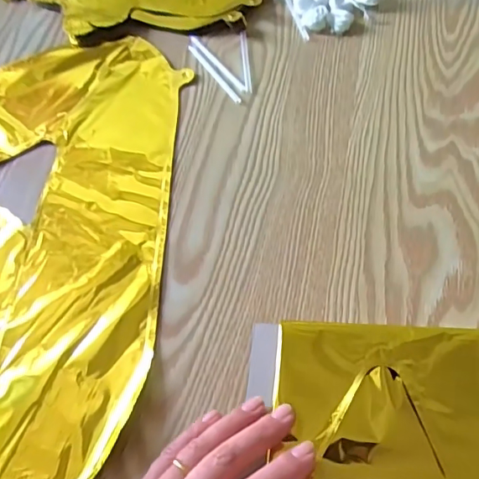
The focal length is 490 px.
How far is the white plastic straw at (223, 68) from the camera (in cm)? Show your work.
Opposite edges: (192, 35), (251, 92)
Real span ≈ 7.2 cm
Span in the image = sqrt((251 - 192)^2 + (92 - 35)^2) = 82 px
Distance from the camera = focal length * real span / span in the image = 490 * 7.2 / 82 = 43.0 cm
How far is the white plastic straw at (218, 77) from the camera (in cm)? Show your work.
Opposite edges: (188, 45), (240, 103)
Real span ≈ 6.7 cm
Span in the image = sqrt((240 - 188)^2 + (103 - 45)^2) = 78 px
Distance from the camera = focal length * real span / span in the image = 490 * 6.7 / 78 = 42.1 cm
